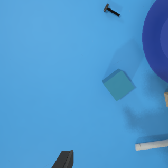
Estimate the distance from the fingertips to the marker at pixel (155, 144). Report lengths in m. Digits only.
0.277
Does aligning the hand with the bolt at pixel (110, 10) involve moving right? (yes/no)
No.
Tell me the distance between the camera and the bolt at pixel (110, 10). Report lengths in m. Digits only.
0.335
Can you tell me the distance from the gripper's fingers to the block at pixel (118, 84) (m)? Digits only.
0.208
